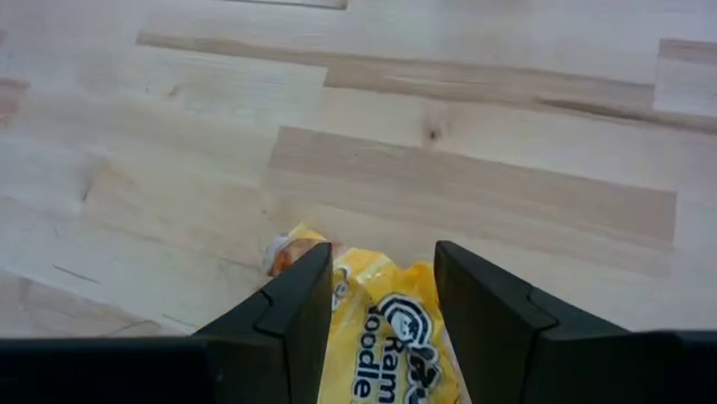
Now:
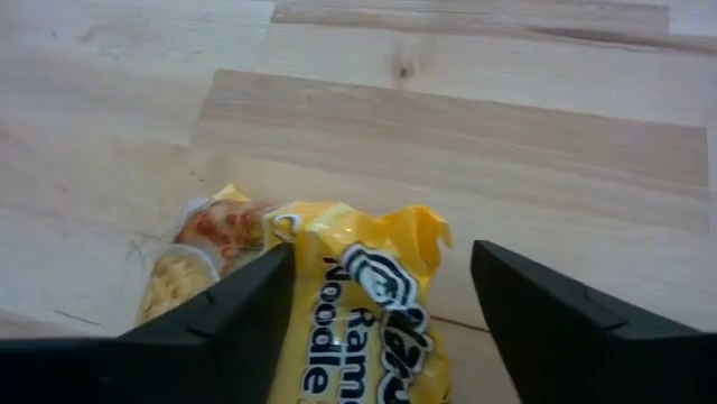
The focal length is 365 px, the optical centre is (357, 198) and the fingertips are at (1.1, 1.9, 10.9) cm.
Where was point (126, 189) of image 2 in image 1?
[211, 222]
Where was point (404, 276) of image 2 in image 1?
[424, 317]
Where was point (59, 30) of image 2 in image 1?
[151, 87]
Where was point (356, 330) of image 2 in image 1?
[390, 354]
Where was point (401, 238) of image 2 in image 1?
[425, 287]
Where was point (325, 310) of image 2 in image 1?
[368, 336]
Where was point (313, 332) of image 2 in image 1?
[359, 353]
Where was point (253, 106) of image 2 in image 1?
[311, 158]
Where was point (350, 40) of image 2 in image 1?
[388, 105]
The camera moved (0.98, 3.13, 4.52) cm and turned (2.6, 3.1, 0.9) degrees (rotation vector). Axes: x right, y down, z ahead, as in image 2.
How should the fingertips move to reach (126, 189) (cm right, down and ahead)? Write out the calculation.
Match in image 1: (211, 222)
Lens distortion: small
Corrected for the turn = (211, 222) rotated by (-2.6, -3.1, -0.9) degrees = (187, 242)
Shift in x = 187 − 126 = 61 px
Pixels from centre = 187 − 357 = -170 px
Depth = (focal length × move right − pixels from centre × move ahead) ÷ shift = (365 × 0.98 − (-170) × 4.52) ÷ 61 = (357.7 − (-768.4)) ÷ 61 = 1126.1 ÷ 61 = 18.5 cm
Right of the camera ≈ -11.9 cm
Down from the camera ≈ -0.5 cm
Offset = (right, down, depth) − fingertips = (-11.9, -0.5, 18.5) − (1.1, 1.9, 10.9) = (-13.0, -2.4, 7.6) cm
Would the fingertips close on that exact spot? no
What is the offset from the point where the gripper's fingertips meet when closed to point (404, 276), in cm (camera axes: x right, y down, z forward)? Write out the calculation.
Match in image 1: (424, 317)
Lens distortion: small
Corrected for the turn = (424, 317) rotated by (-2.6, -3.1, -0.9) degrees = (407, 334)
Shift in y = 334 − 276 = 58 px
Pixels from centre = 334 − 198 = 136 px
Depth = (focal length × move down − pixels from centre × move ahead) ÷ shift = (365 × 3.13 − 136 × 4.52) ÷ 58 = (1142.45 − 614.72) ÷ 58 = 527.73 ÷ 58 = 9.1 cm
Right of the camera = (x − centre x) × depth ÷ focal length = (404 − 357) × 9.1 ÷ 365 = 1.2 cm
Down from the camera = (y − centre y) × depth ÷ focal length = (276 − 198) × 9.1 ÷ 365 = 1.9 cm
Offset = (right, down, depth) − fingertips = (1.2, 1.9, 9.1) − (1.1, 1.9, 10.9) = (0.1, 0.0, -1.8) cm
Would the fingertips close on that exact spot? yes
